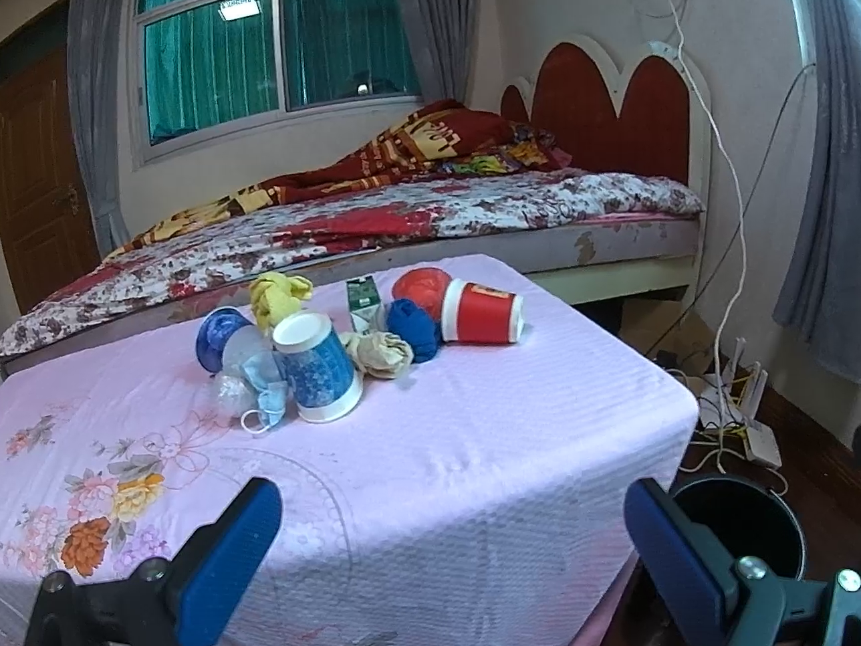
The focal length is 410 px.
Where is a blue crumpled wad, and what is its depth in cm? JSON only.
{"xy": [414, 329], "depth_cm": 42.7}
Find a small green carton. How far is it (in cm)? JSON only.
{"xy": [361, 300], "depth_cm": 45.6}
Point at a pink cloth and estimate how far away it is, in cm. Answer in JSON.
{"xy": [434, 443], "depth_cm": 32.6}
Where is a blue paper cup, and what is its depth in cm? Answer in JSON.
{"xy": [318, 369], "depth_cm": 33.8}
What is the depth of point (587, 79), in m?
1.215
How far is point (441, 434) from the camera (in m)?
0.334
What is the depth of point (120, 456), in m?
0.323
